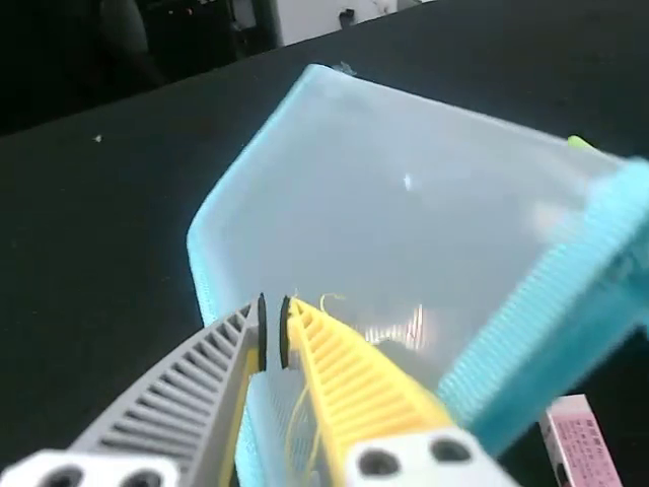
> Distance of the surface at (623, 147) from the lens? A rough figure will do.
11 inches.
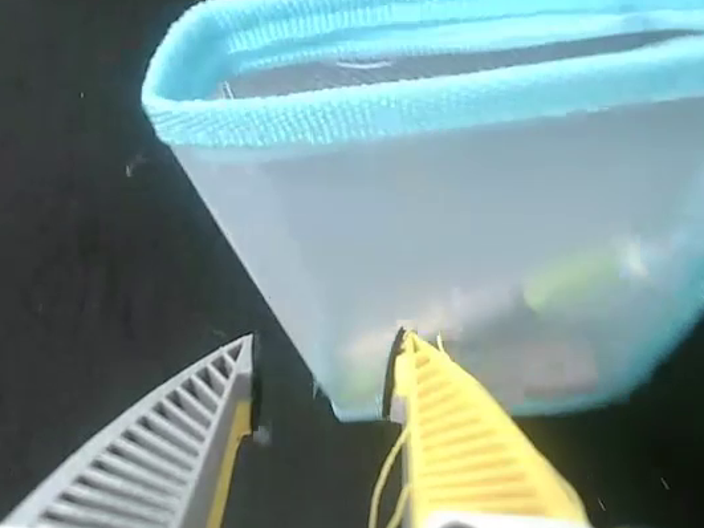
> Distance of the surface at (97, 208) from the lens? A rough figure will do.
15 inches.
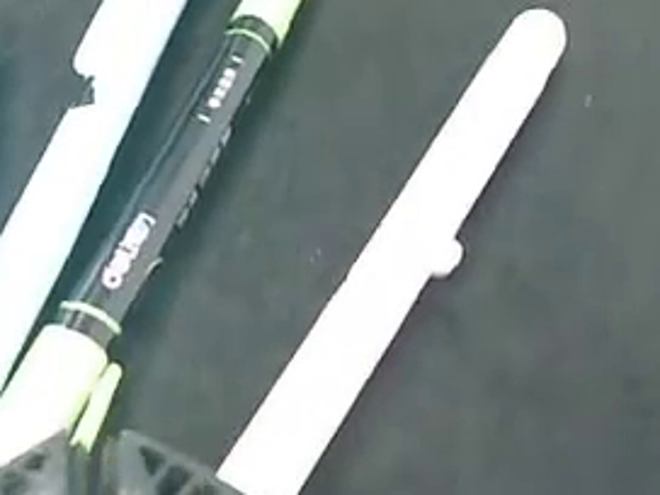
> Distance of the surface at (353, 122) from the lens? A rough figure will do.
8 inches.
